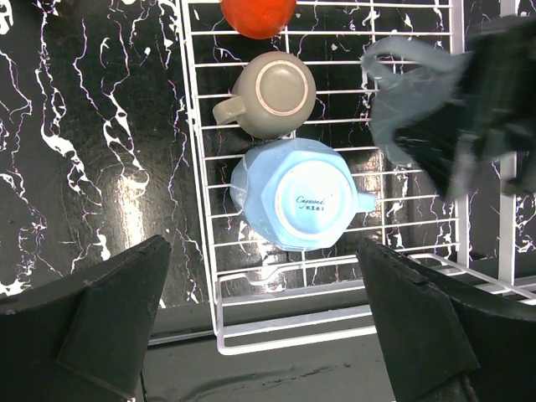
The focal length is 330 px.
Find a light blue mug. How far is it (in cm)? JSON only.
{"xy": [297, 197], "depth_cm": 19.2}
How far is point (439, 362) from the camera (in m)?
0.083
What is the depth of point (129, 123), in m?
0.314
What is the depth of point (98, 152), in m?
0.312
